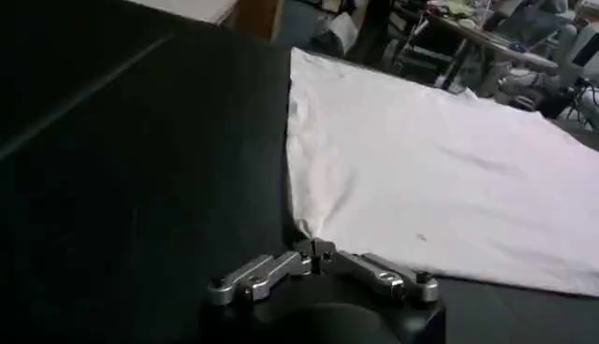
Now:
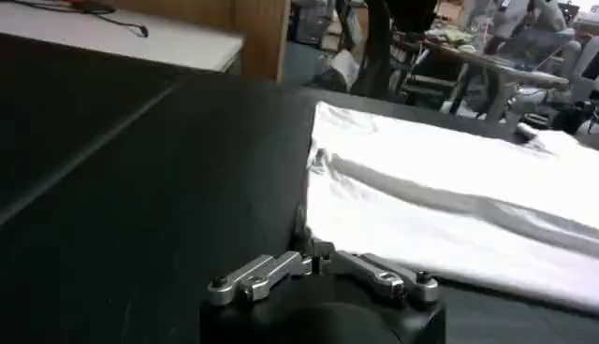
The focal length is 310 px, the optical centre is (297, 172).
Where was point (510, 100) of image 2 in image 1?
[501, 80]
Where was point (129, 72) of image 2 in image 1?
[125, 17]
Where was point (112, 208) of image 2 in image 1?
[115, 141]
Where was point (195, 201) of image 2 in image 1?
[188, 141]
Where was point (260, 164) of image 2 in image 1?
[248, 116]
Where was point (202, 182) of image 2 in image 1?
[195, 126]
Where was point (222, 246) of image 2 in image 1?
[210, 179]
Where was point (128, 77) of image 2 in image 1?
[124, 21]
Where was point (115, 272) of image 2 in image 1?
[120, 191]
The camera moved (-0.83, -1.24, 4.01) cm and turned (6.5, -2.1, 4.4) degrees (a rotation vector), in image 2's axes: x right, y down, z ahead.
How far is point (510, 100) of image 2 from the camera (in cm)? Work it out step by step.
Match in image 1: (501, 80)
Lens distortion: small
With the camera's turn undone = (501, 80) rotated by (-6.5, 2.1, -4.4) degrees = (505, 100)
Disparity in x = 505 − 510 = -5 px, too small to triangulate
Estimated depth ≈ 184.4 cm
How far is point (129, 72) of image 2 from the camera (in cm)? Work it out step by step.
Match in image 1: (125, 17)
Lens distortion: small
With the camera's turn undone = (125, 17) rotated by (-6.5, 2.1, -4.4) degrees = (138, 73)
Disparity in x = 138 − 129 = 9 px, too small to triangulate
Estimated depth ≈ 50.8 cm
